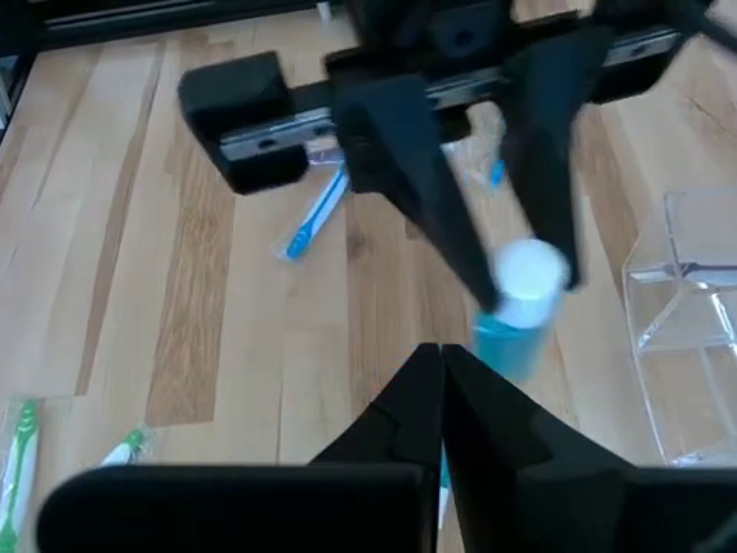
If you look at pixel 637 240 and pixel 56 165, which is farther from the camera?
pixel 56 165

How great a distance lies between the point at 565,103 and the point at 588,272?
0.192 metres

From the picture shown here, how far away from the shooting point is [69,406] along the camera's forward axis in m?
0.334

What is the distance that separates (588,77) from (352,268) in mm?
217

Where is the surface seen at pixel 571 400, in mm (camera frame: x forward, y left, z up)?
(284, -119, -72)

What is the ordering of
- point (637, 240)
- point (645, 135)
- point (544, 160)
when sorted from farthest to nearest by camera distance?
point (645, 135)
point (637, 240)
point (544, 160)

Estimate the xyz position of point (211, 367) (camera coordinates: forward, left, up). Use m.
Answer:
(0.331, 0.103, -0.060)

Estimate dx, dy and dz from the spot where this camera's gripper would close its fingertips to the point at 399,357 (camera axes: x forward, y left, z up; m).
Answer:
(0.205, -0.004, -0.032)

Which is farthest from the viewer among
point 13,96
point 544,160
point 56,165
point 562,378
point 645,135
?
point 13,96

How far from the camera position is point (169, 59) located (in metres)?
0.492

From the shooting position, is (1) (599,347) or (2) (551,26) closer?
(2) (551,26)

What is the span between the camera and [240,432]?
307mm

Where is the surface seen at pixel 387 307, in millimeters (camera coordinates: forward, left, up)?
(331, -13, -21)

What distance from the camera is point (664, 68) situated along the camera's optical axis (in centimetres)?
19.2

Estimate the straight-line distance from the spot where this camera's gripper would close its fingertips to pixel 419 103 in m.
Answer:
0.082

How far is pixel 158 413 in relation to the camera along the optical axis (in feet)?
1.055

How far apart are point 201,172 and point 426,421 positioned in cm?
38.8

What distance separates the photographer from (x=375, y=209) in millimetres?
370

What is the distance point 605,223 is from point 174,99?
15.23 inches

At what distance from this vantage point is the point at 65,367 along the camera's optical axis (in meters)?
0.348

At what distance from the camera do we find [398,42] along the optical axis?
162 mm

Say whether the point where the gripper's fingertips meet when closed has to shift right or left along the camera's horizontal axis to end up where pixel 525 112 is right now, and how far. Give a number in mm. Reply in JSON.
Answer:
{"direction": "right", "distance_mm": 35}

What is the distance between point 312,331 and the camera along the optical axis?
0.332m

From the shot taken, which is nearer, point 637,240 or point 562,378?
point 562,378

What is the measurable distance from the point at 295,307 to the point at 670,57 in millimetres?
251

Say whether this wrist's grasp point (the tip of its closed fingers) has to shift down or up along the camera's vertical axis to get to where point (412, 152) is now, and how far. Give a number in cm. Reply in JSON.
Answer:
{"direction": "up", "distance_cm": 5.7}

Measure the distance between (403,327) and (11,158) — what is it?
39.3cm
